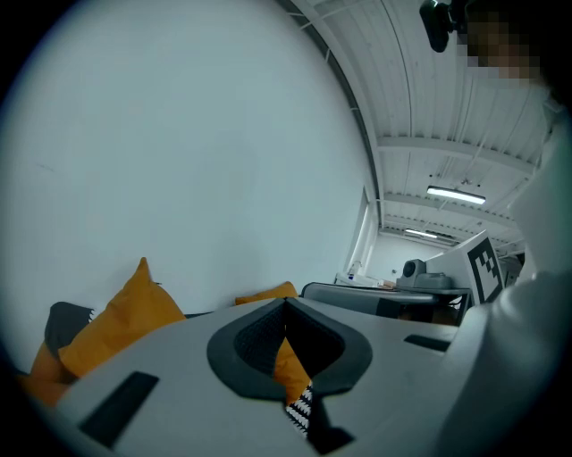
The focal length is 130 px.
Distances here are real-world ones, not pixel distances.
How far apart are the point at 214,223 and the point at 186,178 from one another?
176mm

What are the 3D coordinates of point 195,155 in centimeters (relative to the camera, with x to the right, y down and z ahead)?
(-28.1, -23.4, 34.5)

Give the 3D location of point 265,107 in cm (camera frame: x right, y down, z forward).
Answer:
(-8.5, -54.9, 47.4)

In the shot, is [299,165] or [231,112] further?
[299,165]

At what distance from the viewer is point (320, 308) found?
0.090 m

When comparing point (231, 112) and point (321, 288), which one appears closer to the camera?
point (321, 288)

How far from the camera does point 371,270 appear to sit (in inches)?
185.00

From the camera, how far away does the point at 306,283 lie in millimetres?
1021

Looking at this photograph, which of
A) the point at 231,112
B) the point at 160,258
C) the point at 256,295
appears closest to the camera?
the point at 160,258

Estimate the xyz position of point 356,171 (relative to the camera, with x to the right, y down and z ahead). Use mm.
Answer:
(899, -742, 1509)

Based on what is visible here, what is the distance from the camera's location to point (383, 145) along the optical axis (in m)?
1.482

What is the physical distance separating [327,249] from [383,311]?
118.6 cm

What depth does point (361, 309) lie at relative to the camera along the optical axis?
3.23 inches

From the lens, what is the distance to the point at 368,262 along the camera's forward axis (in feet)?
15.666

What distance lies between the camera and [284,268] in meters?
0.779

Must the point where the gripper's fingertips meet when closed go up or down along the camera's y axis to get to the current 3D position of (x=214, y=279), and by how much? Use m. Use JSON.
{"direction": "down", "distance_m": 0.139}

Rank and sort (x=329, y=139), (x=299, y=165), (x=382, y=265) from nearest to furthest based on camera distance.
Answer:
(x=299, y=165) → (x=329, y=139) → (x=382, y=265)

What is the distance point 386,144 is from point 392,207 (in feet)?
8.903

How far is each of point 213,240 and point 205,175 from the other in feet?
0.739

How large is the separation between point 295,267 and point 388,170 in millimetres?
2748

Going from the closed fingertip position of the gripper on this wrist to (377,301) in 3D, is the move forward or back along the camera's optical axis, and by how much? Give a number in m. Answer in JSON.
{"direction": "back", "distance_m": 0.033}

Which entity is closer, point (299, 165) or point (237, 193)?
point (237, 193)

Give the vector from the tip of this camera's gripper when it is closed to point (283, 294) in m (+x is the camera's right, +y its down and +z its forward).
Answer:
(-0.014, 0.279, 0.550)

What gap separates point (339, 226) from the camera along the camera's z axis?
1.328 m

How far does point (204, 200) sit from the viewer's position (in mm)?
399

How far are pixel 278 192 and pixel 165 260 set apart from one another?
0.533 m

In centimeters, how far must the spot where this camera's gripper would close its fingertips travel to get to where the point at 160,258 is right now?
44.4
